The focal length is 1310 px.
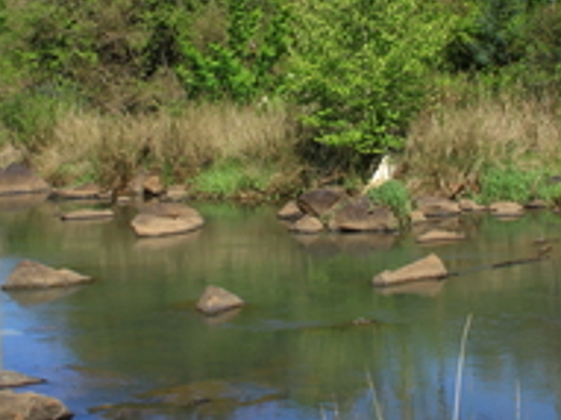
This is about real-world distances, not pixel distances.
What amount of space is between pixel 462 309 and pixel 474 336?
3.86ft

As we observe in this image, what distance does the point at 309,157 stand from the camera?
73.0 ft

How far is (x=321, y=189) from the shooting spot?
20.0 m

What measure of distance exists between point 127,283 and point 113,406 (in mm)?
5214

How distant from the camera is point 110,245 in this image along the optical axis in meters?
17.8

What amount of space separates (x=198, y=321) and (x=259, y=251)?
4.65m

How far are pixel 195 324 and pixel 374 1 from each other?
10012 mm

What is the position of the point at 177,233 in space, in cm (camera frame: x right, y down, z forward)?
(-144, 32, 1856)

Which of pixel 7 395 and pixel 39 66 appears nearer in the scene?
pixel 7 395

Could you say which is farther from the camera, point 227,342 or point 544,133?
point 544,133

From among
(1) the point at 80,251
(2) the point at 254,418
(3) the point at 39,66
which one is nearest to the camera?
(2) the point at 254,418

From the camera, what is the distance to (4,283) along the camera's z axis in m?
14.6

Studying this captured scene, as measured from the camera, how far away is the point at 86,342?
11471mm

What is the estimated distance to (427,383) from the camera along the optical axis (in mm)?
9473

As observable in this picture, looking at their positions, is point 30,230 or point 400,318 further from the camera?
point 30,230

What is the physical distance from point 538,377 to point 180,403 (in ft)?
8.48

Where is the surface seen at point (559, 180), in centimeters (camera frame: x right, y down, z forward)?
(427, -45, 1991)

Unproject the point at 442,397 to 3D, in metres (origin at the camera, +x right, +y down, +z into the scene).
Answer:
(1.10, 1.27, 8.93)

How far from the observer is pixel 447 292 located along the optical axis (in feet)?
43.4

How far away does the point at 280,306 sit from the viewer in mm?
12783

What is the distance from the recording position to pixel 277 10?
30326mm

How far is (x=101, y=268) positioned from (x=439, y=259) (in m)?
4.08

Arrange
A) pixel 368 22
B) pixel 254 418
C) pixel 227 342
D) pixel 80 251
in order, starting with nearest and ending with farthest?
pixel 254 418 < pixel 227 342 < pixel 80 251 < pixel 368 22
